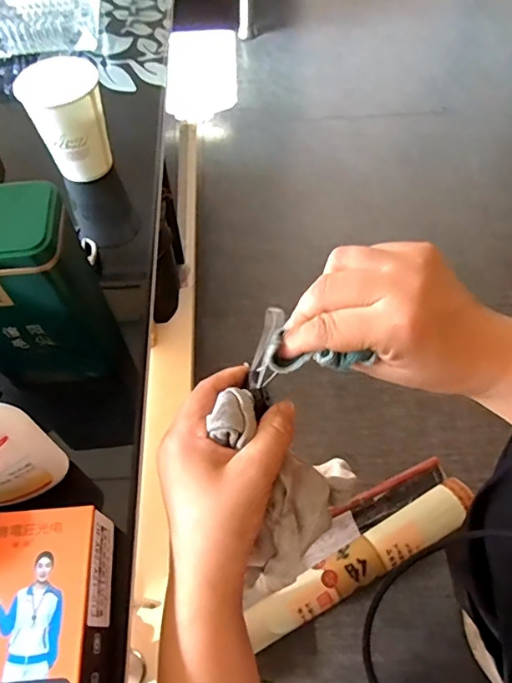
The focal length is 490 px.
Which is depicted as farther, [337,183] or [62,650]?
[337,183]

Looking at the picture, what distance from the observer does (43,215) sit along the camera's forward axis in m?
0.278

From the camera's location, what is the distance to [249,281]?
3.169 ft

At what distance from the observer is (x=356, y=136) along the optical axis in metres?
1.221

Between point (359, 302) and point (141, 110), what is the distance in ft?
1.457

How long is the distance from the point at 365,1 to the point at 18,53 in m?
1.289

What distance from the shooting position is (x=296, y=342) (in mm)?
288

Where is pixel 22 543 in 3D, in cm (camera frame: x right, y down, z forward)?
(-12.7, 11.1, 25.6)

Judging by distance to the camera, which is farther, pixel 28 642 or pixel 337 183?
pixel 337 183

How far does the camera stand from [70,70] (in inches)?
17.75

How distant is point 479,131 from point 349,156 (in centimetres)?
32.4

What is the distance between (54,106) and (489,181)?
38.90 inches

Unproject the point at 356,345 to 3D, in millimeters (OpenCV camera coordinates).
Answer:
(55, 3, 268)

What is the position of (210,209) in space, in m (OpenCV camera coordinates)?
(-0.096, -0.276, 1.056)

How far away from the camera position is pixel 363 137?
122.1cm

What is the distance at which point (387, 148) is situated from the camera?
3.907 feet

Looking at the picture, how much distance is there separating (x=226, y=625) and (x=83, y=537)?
0.092 m

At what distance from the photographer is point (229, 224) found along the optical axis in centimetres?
104.2

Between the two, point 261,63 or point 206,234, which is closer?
point 206,234

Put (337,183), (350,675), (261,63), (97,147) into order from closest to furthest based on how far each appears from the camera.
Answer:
(97,147), (350,675), (337,183), (261,63)

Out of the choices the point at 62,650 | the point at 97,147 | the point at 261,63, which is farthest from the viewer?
the point at 261,63

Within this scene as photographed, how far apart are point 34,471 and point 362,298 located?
8.74 inches

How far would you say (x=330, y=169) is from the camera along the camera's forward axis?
3.793 feet
